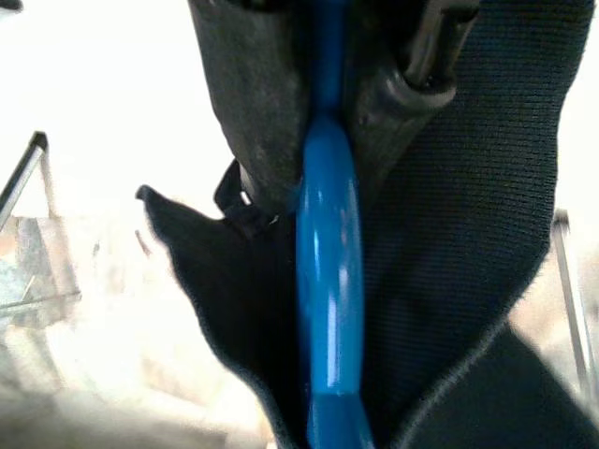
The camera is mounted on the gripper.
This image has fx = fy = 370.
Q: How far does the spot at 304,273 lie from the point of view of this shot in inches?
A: The depth is 2.5 inches.
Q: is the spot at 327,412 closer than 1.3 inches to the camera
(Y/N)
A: N
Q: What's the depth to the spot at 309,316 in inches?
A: Estimated at 2.6 inches.
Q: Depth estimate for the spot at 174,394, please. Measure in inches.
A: Around 49.4 inches.
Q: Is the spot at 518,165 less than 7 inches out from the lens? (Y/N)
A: Y
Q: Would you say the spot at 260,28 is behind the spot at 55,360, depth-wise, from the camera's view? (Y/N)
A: N
